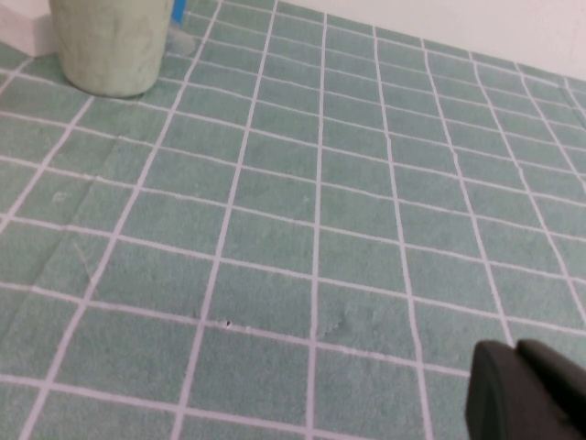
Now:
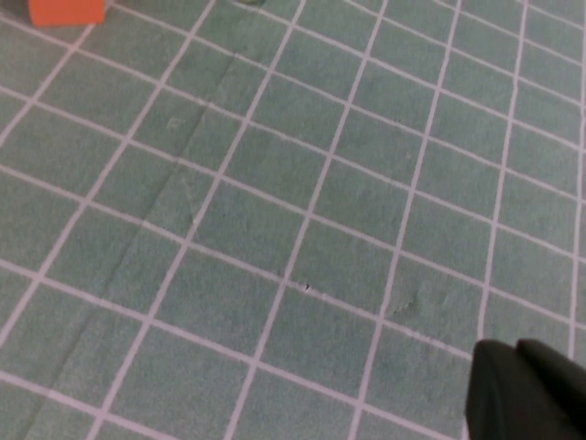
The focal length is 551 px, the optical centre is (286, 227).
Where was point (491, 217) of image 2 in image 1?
[397, 239]
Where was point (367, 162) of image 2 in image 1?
[267, 208]
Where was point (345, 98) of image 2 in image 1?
[235, 161]
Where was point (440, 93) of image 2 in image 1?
[323, 150]
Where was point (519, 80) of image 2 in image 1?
[390, 134]
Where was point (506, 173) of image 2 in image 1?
[400, 203]
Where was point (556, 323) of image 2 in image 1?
[487, 319]
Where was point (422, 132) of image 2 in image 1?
[314, 180]
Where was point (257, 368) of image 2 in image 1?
[185, 415]
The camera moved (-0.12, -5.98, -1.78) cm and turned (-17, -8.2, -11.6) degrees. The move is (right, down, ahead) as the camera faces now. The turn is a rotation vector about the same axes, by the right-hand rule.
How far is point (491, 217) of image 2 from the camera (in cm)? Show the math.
In image 1: (397, 239)
Lens distortion: small
Without the rotation = (397, 239) rotated by (17, 8.2, 11.6) degrees = (500, 102)
Disparity in y = 102 - 217 = -115 px
Pixels from centre = 102 - 227 = -125 px
Depth = (focal length * move down - pixels from centre * move ahead) / disparity = (551 * (-5.98) - (-125) * (-1.78)) / (-115) = (-3294.98 - 222.5) / (-115) = -3517.48 / (-115) = 30.6 cm
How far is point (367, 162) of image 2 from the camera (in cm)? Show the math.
In image 1: (267, 208)
Lens distortion: small
Without the rotation = (267, 208) rotated by (17, 8.2, 11.6) degrees = (369, 42)
Disparity in y = 42 - 162 = -120 px
Pixels from centre = 42 - 227 = -185 px
Depth = (focal length * move down - pixels from centre * move ahead) / disparity = (551 * (-5.98) - (-185) * (-1.78)) / (-120) = (-3294.98 - 329.3) / (-120) = -3624.28 / (-120) = 30.2 cm
